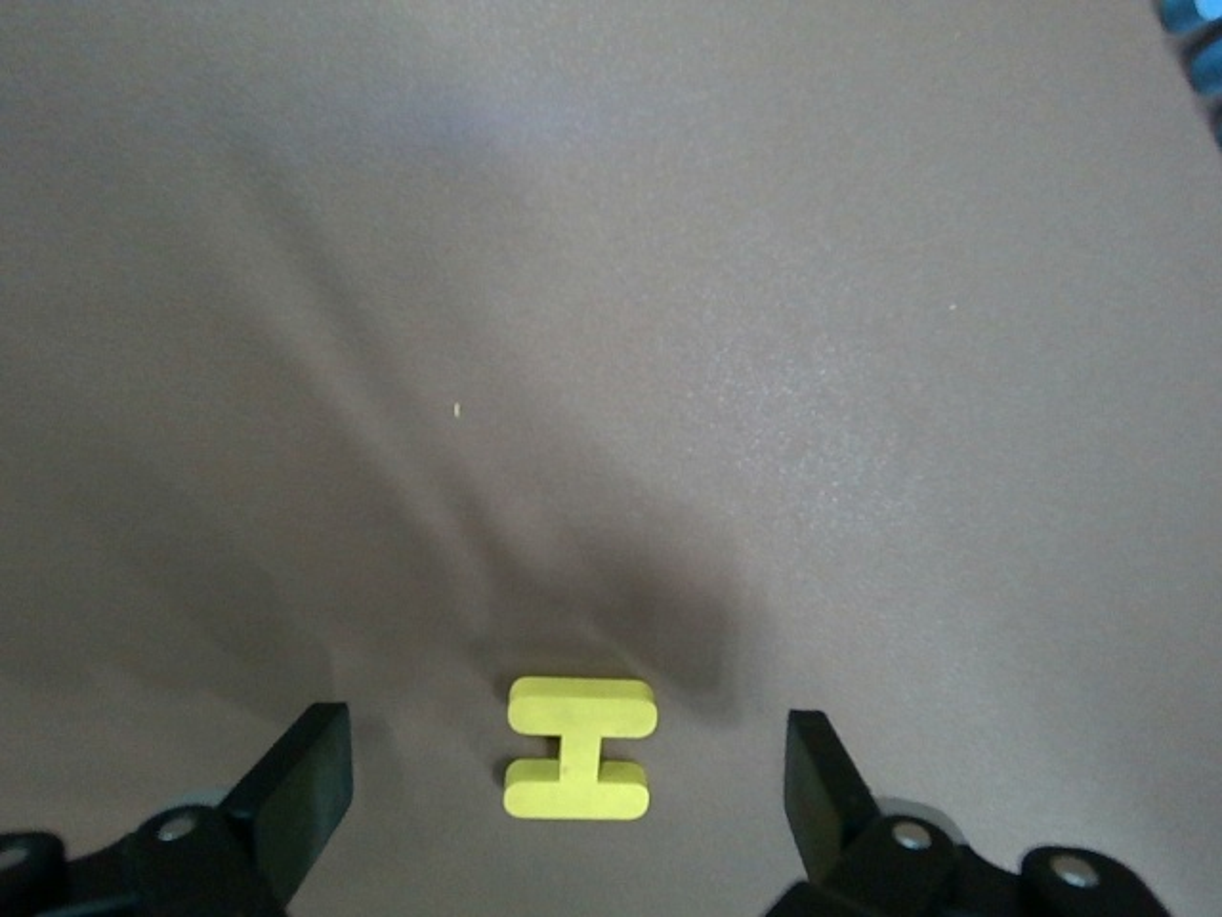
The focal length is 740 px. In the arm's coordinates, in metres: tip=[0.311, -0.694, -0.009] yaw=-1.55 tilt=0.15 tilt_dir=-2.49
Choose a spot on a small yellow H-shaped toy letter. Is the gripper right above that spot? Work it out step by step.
Small yellow H-shaped toy letter: pixel (587, 711)
Spot straight below the gripper: (570, 746)
Offset right in the picture ≈ 0.003 m
Offset up in the picture ≈ 0.013 m
Picture right, in the arm's axes = (cos(yaw), sin(yaw)) = (cos(-1.55), sin(-1.55)) = (0.021, -1.000)
Picture up, in the arm's axes = (-sin(yaw), cos(yaw)) = (1.000, 0.021)
Move = offset right × picture right + offset up × picture up = 0.003 × (0.021, -1.000) + 0.013 × (1.000, 0.021) = (0.013, -0.003) m
New position = tip + move = (0.311, -0.694) + (0.013, -0.003) = (0.324, -0.697) m
Length of the move = √(0.013² + (-0.003)²) = 0.013 m
Lined up (within 0.02 m)? 0.013 < 0.02, so yes
